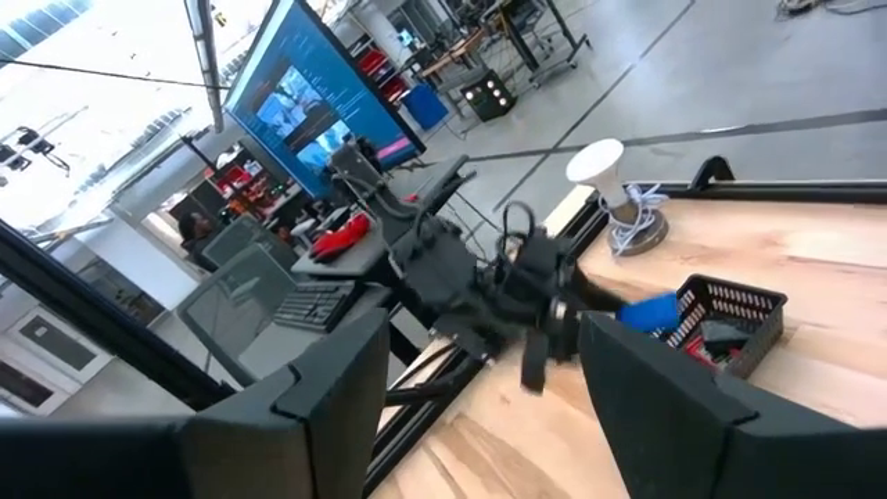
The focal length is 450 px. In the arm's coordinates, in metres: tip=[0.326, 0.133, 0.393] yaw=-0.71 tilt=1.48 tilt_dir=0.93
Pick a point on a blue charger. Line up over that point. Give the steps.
Blue charger: at (652, 316)
Where the gripper would land: below the image
Error right in the image ≈ 0.031 m
Error up in the image ≈ 0.259 m
Image right, in the arm's axes = (cos(yaw), sin(yaw)) = (cos(-0.71), sin(-0.71)) = (0.758, -0.652)
Image up, in the arm's axes = (-sin(yaw), cos(yaw)) = (0.652, 0.758)
Move = error right × image right + error up × image up = 0.031 × (0.758, -0.652) + 0.259 × (0.652, 0.758) = (0.192, 0.176) m
Target = tip + move = (0.326, 0.133) + (0.192, 0.176) = (0.518, 0.309) m
Length of the move = √(0.192² + 0.176²) = 0.260 m
Lined up already (within 0.02 m)? 0.260 ≥ 0.02, so no
